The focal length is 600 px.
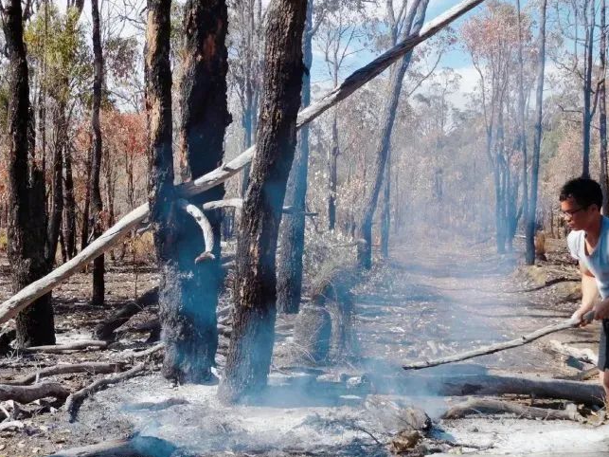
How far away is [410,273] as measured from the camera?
19.3m

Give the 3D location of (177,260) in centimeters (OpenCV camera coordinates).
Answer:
(-113, 28, 522)

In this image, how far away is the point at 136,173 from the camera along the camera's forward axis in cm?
3466

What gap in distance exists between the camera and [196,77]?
5.24 metres

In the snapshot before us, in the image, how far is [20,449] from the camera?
4025 mm

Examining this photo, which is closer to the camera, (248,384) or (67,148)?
(248,384)

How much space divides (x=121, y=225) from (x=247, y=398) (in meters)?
1.87

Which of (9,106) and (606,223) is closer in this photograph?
(606,223)

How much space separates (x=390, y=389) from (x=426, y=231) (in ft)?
137

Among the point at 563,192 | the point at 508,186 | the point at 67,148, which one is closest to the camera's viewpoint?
the point at 563,192

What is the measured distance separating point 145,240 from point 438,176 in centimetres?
3726

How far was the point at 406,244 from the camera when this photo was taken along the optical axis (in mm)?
36468

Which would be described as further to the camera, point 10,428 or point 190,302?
point 190,302

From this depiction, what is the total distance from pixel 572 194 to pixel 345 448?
7.23 ft

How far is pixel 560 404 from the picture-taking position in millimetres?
5332

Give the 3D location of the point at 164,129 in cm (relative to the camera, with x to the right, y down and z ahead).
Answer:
(-121, -86, 508)

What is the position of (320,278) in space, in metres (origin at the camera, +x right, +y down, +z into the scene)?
(0.29, 0.97, 11.79)

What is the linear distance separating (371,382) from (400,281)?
11.5 m

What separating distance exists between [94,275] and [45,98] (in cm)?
443

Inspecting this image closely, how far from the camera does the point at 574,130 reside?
43.5 m

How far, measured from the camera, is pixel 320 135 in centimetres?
3804

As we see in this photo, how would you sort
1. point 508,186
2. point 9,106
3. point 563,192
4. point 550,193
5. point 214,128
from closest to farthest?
point 563,192 → point 214,128 → point 9,106 → point 508,186 → point 550,193

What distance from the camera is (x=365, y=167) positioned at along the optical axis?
119 ft
